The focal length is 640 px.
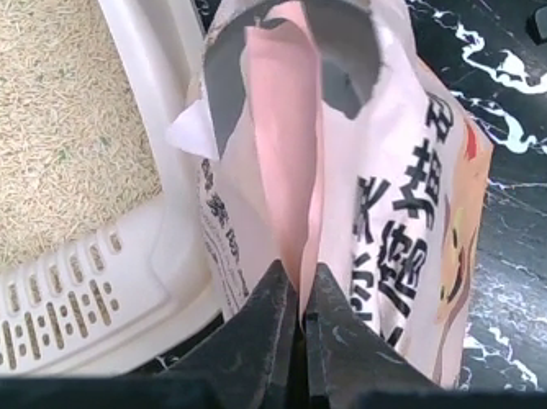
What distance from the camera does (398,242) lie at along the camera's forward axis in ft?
0.619

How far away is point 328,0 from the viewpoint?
0.200 m

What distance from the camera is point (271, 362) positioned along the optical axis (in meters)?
0.087

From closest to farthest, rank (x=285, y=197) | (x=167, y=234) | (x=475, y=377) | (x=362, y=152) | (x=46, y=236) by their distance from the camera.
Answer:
(x=285, y=197)
(x=362, y=152)
(x=167, y=234)
(x=475, y=377)
(x=46, y=236)

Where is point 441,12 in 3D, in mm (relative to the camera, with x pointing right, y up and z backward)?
(113, 129, -421)

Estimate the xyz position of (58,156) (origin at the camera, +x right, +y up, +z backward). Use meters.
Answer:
(-0.142, 0.032, -0.430)

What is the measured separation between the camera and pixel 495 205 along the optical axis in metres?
0.392

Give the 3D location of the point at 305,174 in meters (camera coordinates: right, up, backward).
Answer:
(0.008, 0.007, -0.150)

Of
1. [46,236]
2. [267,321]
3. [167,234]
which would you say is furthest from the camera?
[46,236]

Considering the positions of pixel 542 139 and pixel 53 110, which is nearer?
pixel 542 139

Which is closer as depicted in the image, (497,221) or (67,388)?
(67,388)

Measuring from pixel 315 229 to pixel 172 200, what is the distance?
0.180m

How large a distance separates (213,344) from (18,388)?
0.198 ft

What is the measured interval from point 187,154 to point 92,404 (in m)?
0.285

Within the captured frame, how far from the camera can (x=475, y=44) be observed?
41.3 cm

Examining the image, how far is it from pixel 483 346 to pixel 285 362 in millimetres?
321

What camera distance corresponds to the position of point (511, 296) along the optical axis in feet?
1.248

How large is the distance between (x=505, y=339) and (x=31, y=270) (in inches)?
10.71

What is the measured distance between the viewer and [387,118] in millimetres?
190

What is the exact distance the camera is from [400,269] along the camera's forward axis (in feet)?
0.623

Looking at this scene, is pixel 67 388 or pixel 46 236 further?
pixel 46 236

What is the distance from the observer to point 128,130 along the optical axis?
16.86 inches

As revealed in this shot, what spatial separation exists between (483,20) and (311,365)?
383mm
